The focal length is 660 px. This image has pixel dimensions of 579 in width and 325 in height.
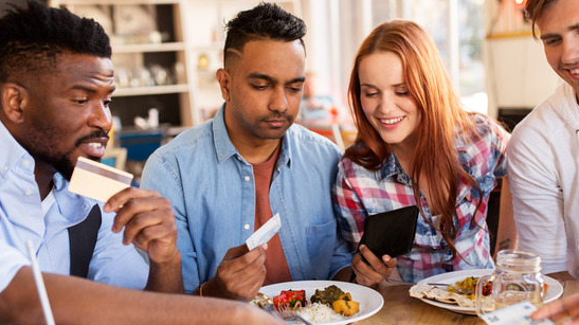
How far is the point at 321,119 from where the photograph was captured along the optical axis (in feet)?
21.0

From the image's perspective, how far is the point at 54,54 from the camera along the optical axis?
5.21 feet

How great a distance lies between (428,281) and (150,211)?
2.45 ft

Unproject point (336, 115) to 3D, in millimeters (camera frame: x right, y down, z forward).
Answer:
(461, -459, 6515)

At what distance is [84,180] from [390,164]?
1095mm

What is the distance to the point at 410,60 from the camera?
2.07m

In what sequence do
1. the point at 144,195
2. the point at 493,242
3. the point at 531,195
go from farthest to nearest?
the point at 493,242
the point at 531,195
the point at 144,195

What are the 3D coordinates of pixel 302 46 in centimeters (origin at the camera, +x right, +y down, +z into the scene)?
(4, -40, 225)

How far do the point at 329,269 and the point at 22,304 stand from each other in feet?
4.29

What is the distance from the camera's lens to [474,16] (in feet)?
18.9

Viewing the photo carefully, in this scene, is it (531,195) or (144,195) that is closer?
(144,195)

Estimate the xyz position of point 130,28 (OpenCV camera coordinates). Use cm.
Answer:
(-162, -137, 682)

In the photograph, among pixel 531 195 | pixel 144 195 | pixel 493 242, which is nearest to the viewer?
pixel 144 195

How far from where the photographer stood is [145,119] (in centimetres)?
713

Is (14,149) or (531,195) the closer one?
(14,149)

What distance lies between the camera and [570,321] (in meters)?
1.14

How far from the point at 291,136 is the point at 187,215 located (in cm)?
46

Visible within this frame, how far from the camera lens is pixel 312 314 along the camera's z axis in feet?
5.12

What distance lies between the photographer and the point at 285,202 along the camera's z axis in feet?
7.35

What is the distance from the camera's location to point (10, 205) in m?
1.53

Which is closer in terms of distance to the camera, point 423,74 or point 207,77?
point 423,74

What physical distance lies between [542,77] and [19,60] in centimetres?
402

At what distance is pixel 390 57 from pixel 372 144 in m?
0.29
